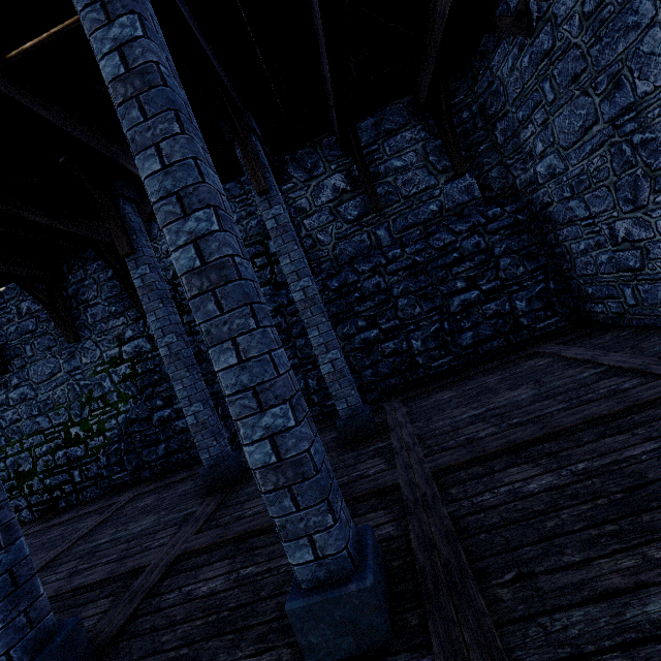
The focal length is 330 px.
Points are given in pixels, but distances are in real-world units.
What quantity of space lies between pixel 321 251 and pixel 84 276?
613cm

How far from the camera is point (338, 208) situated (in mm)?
7535

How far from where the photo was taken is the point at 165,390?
8.21 m

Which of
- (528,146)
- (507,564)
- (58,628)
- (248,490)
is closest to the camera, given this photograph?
(507,564)

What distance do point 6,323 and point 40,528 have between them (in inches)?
205

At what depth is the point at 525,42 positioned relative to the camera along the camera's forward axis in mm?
5445

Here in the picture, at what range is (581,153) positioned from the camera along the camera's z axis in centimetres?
519

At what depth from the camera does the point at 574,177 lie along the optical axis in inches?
217

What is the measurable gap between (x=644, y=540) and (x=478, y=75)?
8265 millimetres

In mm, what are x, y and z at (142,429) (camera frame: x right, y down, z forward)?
(-4732, 2476, 8297)

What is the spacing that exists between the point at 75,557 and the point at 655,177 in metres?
9.64

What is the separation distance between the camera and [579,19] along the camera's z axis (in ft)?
14.4

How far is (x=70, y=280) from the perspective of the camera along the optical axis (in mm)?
8453

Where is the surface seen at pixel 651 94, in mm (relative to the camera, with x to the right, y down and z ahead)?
(3786, -2787, 3902)

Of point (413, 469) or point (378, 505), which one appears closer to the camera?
point (378, 505)

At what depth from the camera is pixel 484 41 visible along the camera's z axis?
6.40m

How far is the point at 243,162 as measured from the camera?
5.23 m

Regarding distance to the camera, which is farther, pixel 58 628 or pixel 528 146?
pixel 528 146

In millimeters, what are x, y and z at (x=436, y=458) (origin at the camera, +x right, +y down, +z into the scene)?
(1161, 1399, 3625)

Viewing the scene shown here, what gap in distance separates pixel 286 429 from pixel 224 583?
2111mm

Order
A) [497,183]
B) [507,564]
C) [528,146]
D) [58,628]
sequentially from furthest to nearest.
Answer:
[497,183] > [528,146] > [58,628] > [507,564]

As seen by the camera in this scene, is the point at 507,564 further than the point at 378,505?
No

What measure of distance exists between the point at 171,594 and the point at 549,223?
8.24 meters
